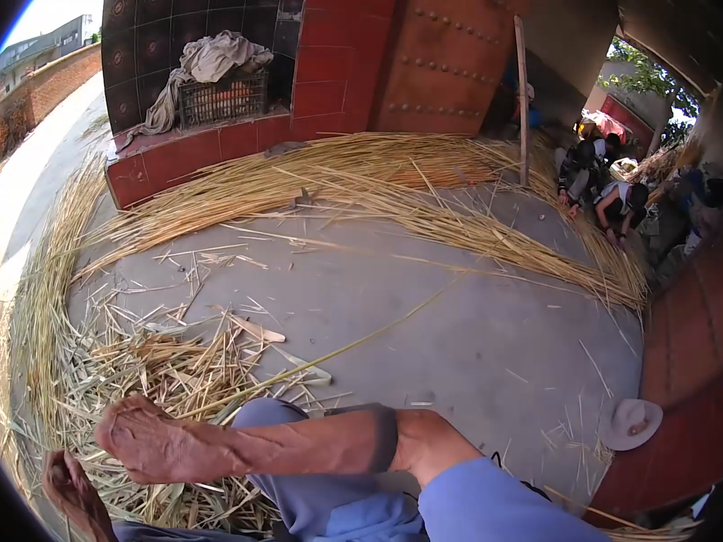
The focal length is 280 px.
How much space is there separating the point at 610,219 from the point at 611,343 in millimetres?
975

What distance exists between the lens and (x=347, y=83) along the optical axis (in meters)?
1.184

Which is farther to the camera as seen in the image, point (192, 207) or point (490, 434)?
point (192, 207)

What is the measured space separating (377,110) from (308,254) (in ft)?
3.216

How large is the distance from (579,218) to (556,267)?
0.692 meters

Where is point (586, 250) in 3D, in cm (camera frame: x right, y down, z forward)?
(134.1, -10.2, 125.2)

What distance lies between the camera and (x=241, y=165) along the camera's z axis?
3.708ft

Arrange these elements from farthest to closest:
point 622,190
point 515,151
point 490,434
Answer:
point 515,151 → point 622,190 → point 490,434

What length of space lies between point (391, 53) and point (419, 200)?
856 millimetres

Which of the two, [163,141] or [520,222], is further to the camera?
[520,222]

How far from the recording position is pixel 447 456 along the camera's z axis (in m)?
0.218

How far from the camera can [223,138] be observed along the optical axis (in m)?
1.022

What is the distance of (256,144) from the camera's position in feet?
3.765

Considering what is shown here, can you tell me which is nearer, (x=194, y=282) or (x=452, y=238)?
(x=194, y=282)

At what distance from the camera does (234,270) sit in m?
0.905

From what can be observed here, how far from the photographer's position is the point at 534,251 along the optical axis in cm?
116.4

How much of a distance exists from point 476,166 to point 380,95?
2.386 feet

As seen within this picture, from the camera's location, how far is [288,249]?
1008mm

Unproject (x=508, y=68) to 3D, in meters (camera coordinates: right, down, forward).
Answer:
(1.051, -1.434, 1.379)

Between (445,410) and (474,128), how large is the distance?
6.209 feet

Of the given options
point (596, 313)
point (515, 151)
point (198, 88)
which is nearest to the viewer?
point (198, 88)

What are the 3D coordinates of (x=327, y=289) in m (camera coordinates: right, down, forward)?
(-0.115, 0.062, 0.935)

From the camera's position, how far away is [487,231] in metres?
1.178
